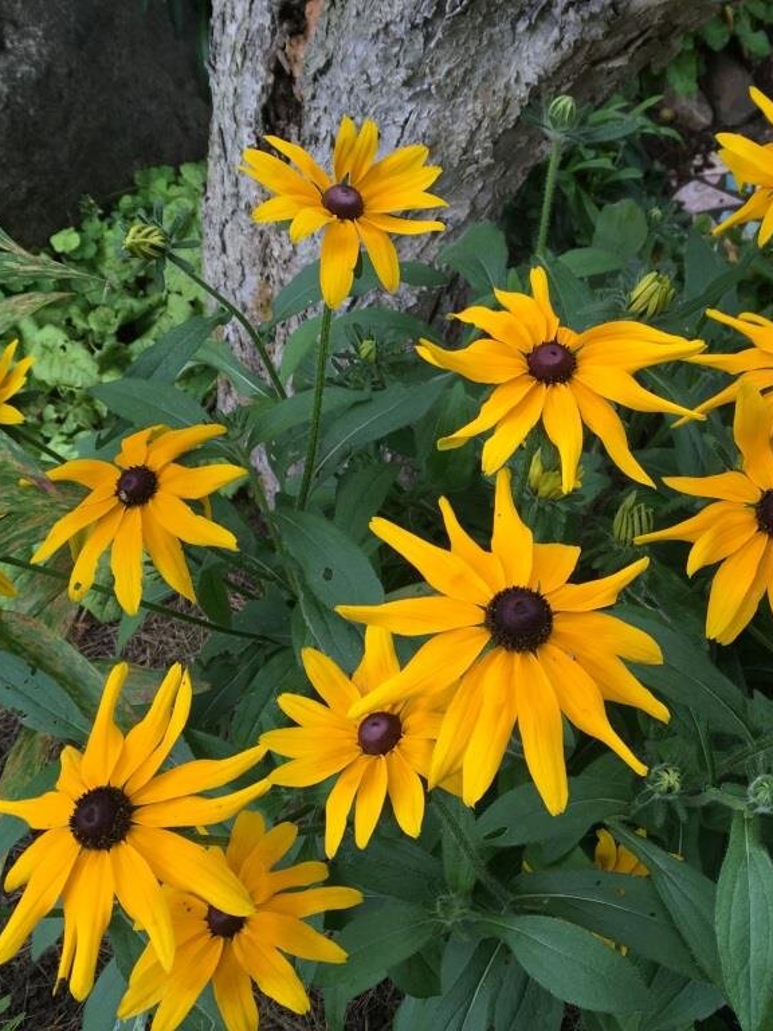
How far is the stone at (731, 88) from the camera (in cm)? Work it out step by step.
Edge pixels: (727, 56), (733, 129)
Physical span ≈ 8.9 cm
Apparent span = √((733 - 727)² + (129 - 56)²) = 73 px
Focal length ≈ 1140 px
Depth = focal length × physical span / apparent span = 1140 × 8.9 / 73 = 139.0 cm
